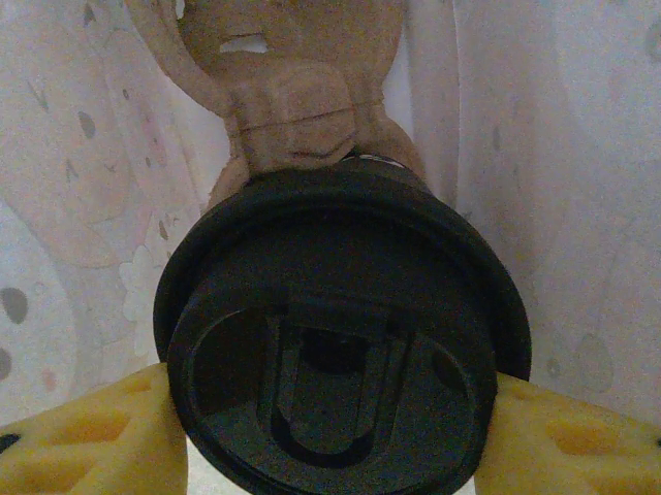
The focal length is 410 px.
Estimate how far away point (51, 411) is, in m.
0.072
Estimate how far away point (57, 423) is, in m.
0.070
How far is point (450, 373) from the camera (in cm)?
7.8
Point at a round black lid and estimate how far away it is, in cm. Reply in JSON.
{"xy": [338, 320], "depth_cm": 7.2}
